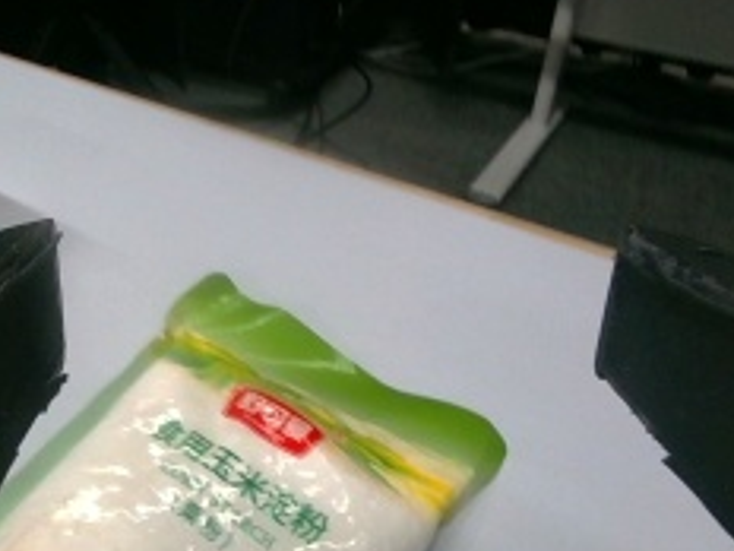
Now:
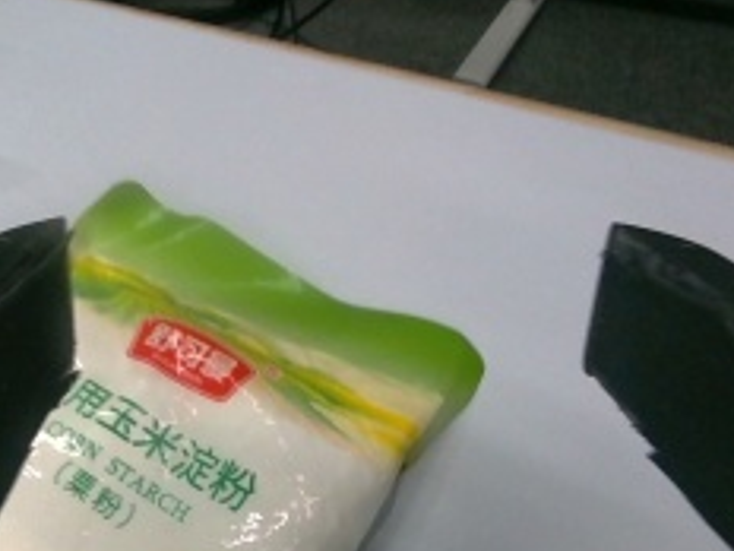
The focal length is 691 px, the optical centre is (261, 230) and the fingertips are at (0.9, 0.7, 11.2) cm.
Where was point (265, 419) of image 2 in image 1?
[333, 474]
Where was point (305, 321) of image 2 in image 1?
[361, 399]
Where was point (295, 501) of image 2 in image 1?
[358, 541]
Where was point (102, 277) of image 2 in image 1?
[198, 350]
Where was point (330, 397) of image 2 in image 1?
[385, 461]
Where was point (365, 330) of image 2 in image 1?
[410, 411]
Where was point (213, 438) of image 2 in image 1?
[293, 485]
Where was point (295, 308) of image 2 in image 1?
[353, 388]
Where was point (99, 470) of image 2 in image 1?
[205, 503]
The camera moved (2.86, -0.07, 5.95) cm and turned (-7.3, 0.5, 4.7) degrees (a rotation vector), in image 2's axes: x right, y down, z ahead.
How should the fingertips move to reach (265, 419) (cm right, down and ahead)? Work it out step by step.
In image 1: (333, 474)
Lens distortion: small
With the camera's turn undone = (333, 474) rotated by (7.3, -0.5, -4.7) degrees = (340, 373)
Disparity in x = 340 - 265 = 75 px
Pixels from centre = 340 - 261 = 79 px
Depth = (focal length * move right - pixels from centre * move ahead) / disparity = (691 * 2.86 - 79 * 5.95) / 75 = (1976.26 - 470.05) / 75 = 1506.21 / 75 = 20.1 cm
Right of the camera = (x - centre x) * depth / focal length = (265 - 261) * 20.1 / 691 = 0.1 cm
Down from the camera = (y - centre y) * depth / focal length = (419 - 230) * 20.1 / 691 = 5.5 cm
From the fingertips = (right, down, depth) - fingertips = (0.1, 5.5, 20.1) - (0.9, 0.7, 11.2) = (-0.8, 4.8, 8.9) cm
Between the fingers? no
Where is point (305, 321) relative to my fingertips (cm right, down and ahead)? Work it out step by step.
In image 1: (361, 399)
Lens distortion: small
With the camera's turn undone = (361, 399) rotated by (7.3, -0.5, -4.7) degrees = (362, 300)
Disparity in x = 362 - 305 = 57 px
Pixels from centre = 362 - 261 = 101 px
Depth = (focal length * move right - pixels from centre * move ahead) / disparity = (691 * 2.86 - 101 * 5.95) / 57 = (1976.26 - 600.95) / 57 = 1375.31 / 57 = 24.1 cm
Right of the camera = (x - centre x) * depth / focal length = (305 - 261) * 24.1 / 691 = 1.5 cm
Down from the camera = (y - centre y) * depth / focal length = (321 - 230) * 24.1 / 691 = 3.2 cm
From the fingertips = (right, down, depth) - fingertips = (1.5, 3.2, 24.1) - (0.9, 0.7, 11.2) = (0.6, 2.5, 12.9) cm
Between the fingers? no
